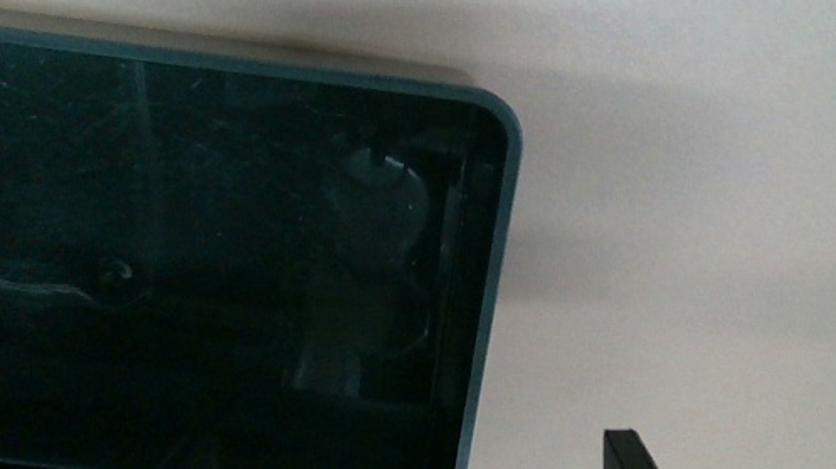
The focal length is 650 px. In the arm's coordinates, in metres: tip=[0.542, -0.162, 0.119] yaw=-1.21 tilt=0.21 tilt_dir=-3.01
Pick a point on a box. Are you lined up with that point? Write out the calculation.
Box: pixel (476, 355)
Where the gripper would land: (440, 258)
Gap right in the picture ≈ 0.016 m
Gap up in the picture ≈ -0.001 m
Picture right, in the arm's axes = (cos(yaw), sin(yaw)) = (cos(-1.21), sin(-1.21)) = (0.353, -0.936)
Picture up, in the arm's axes = (-sin(yaw), cos(yaw)) = (0.936, 0.353)
Move = gap right × picture right + gap up × picture up = 0.016 × (0.353, -0.936) + (-0.001) × (0.936, 0.353) = (0.005, -0.015) m
Goal = tip + move = (0.542, -0.162) + (0.005, -0.015) = (0.547, -0.177) m
Distance to move = √(0.005² + (-0.015)²) = 0.016 m
Lined up (within 0.02 m)? 0.016 < 0.02, so yes
